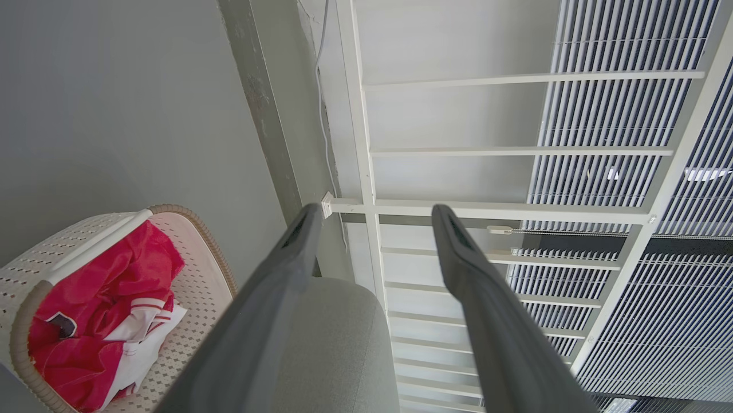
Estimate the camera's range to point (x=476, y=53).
83.7 cm
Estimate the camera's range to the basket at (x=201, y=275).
43.8 cm
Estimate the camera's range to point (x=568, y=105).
68.4 cm
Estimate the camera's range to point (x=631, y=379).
120.1 cm
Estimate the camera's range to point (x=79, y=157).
34.8 cm
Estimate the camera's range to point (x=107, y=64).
37.5 cm
